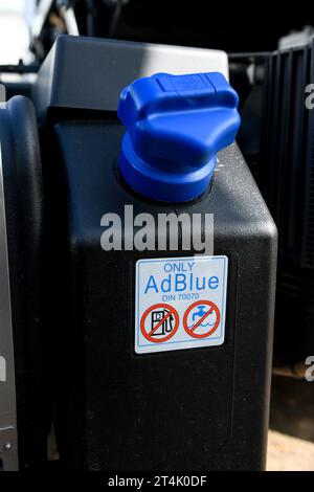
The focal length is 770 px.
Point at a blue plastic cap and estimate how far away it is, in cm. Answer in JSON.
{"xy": [175, 133], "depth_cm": 70.8}
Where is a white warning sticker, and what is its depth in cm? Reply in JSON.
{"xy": [180, 303], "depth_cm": 78.6}
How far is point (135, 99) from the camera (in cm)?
72.2
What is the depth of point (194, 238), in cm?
77.6
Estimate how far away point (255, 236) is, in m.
0.795
